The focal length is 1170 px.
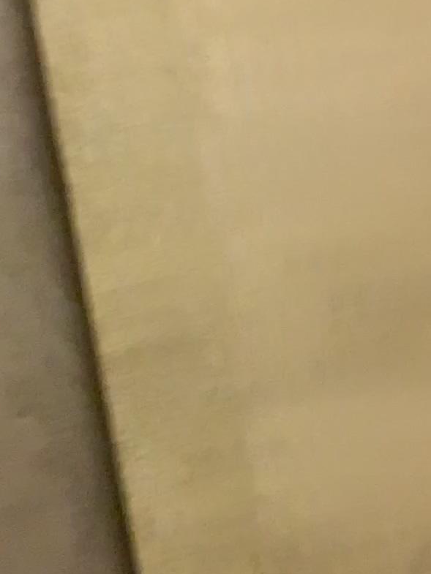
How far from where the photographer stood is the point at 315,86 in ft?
6.93

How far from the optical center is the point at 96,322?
2098 mm

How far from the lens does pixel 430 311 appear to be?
220 cm

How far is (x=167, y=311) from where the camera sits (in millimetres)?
2119

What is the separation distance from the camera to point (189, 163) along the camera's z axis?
6.87 feet

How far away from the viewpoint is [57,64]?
2026 mm

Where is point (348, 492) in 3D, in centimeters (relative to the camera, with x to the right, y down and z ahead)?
(25, 38, 223)

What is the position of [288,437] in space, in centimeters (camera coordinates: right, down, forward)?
(13, 28, 219)

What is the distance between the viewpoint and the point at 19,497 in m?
2.37

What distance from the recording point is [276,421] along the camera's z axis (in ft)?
7.17

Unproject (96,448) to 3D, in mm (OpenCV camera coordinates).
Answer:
(-231, 313, 2261)

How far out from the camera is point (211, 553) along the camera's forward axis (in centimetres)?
219
